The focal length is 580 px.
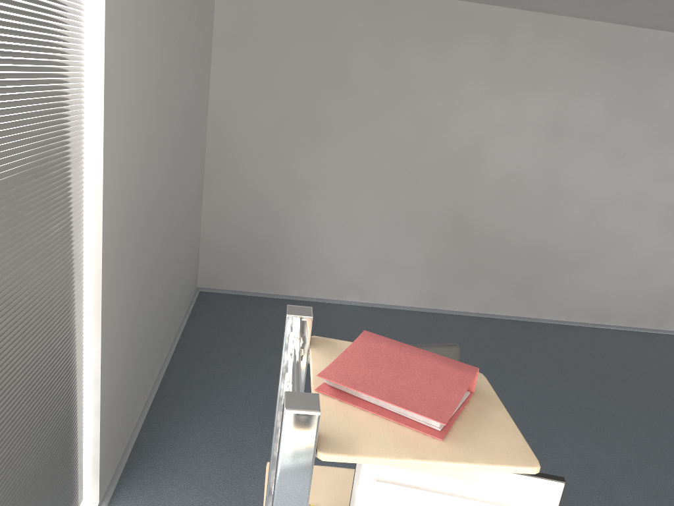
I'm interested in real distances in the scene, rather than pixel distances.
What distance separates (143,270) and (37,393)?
1.28 meters

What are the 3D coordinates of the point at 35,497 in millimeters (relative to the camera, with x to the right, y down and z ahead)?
(-1142, 925, 2214)

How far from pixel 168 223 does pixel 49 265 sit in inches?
74.0

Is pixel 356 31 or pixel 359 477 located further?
pixel 356 31

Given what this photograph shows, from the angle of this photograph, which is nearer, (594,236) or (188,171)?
(188,171)

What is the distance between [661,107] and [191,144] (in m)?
4.44

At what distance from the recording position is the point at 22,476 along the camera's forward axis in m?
2.06

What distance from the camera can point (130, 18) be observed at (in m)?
2.59

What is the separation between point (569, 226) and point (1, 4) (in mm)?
5454

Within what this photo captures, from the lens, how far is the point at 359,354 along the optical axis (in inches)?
58.4

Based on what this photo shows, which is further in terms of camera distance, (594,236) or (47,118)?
(594,236)

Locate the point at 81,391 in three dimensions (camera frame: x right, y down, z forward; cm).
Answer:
(-116, 63, 264)

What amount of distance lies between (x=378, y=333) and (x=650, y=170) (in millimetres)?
3186

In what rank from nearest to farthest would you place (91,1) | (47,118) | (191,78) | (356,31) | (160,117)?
(47,118), (91,1), (160,117), (191,78), (356,31)

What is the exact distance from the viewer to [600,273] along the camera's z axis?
6.12 meters

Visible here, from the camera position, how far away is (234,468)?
333 centimetres

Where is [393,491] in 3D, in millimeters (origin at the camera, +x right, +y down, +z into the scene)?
(142, 599, 1468)

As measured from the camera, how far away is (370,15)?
521 centimetres

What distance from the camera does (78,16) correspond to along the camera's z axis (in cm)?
217

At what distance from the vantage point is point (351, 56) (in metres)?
5.30

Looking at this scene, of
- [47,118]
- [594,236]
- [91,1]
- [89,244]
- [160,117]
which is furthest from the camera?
[594,236]

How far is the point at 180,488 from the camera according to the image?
10.2 ft

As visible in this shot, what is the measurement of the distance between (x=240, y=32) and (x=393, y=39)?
1369mm
